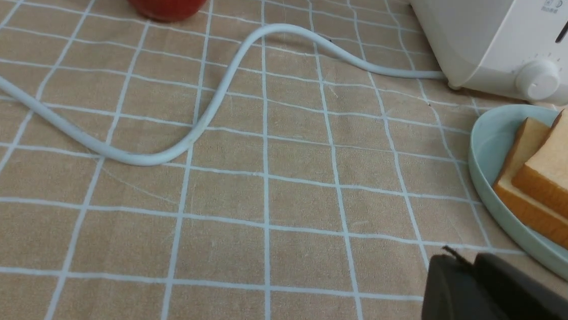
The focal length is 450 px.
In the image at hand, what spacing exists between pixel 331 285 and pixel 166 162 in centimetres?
12.1

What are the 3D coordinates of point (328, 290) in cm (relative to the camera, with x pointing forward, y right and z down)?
(24.7, 2.4, 7.1)

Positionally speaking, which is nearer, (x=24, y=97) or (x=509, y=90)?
(x=24, y=97)

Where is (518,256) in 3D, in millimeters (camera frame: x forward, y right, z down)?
(301, 155, 64)

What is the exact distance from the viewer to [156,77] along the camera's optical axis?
326 millimetres

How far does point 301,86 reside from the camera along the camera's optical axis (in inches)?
14.59

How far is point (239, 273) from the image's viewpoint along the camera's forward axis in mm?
237

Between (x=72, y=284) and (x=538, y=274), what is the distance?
0.276 m

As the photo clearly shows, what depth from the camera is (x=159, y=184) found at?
26.2 centimetres

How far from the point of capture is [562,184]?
300 mm

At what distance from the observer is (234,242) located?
0.249 meters

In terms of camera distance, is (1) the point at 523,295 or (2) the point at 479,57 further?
(2) the point at 479,57

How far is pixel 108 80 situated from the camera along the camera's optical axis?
31.0cm

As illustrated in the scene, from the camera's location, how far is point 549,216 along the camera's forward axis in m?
0.308

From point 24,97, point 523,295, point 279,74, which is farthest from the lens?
point 279,74

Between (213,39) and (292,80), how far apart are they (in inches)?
3.00

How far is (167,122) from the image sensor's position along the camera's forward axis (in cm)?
29.9

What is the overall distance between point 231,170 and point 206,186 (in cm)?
2.2

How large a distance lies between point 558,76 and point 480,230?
0.168 m

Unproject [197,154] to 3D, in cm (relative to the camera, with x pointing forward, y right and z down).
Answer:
(28.7, -5.4, -0.3)

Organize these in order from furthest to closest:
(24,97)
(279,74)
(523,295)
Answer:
(279,74) → (24,97) → (523,295)

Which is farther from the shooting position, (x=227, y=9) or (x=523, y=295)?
(x=227, y=9)

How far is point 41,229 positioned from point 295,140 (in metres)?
0.168
